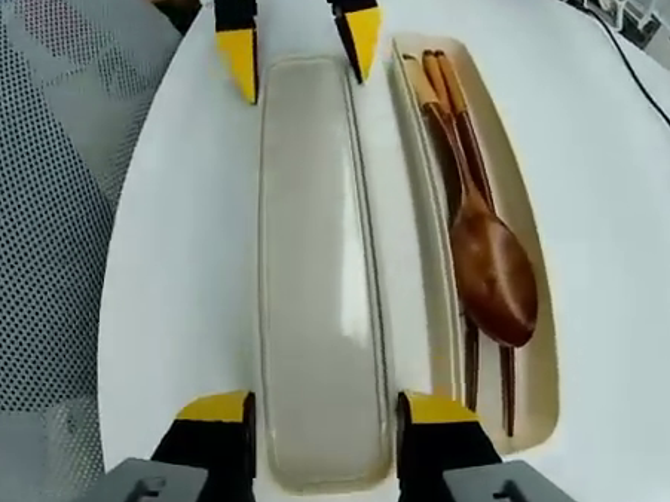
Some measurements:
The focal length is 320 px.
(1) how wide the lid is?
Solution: 0.050 meters
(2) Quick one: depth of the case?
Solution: 0.113 meters
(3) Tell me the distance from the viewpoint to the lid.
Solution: 0.134 meters
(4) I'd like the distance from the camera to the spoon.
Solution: 0.113 meters
